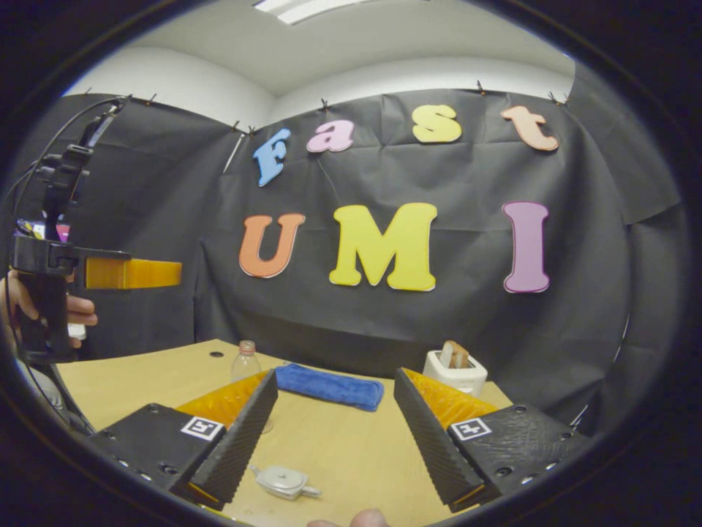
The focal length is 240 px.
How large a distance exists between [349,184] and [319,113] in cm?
62.8

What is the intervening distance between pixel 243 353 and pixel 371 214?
59.3 cm

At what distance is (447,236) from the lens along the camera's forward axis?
0.63 m

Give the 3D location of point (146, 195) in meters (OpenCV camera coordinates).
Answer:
(-0.945, -0.371, 0.729)

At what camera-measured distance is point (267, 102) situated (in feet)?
4.95

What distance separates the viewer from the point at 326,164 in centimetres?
86.2

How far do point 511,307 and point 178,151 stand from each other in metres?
1.62

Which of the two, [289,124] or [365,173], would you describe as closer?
[365,173]

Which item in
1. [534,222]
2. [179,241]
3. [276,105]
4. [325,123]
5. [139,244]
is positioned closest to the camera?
[534,222]

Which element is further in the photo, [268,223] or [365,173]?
[268,223]

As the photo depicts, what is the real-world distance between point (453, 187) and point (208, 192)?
111.6cm

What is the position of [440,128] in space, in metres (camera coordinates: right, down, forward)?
(0.341, -0.571, 0.690)

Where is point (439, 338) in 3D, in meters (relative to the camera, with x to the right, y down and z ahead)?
(0.256, 0.242, 0.606)

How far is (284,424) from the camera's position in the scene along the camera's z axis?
370 mm

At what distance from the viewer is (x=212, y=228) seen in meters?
0.96

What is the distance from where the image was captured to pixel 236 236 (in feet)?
3.01

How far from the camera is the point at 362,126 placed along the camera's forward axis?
0.84 meters

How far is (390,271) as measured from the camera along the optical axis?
0.69 m

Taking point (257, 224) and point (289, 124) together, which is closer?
point (257, 224)

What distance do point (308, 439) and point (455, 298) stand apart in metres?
0.54

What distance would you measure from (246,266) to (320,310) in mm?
376

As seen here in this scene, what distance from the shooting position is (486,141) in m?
0.61

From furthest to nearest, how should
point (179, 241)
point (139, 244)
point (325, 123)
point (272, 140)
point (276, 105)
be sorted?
point (276, 105) > point (272, 140) > point (325, 123) > point (179, 241) > point (139, 244)
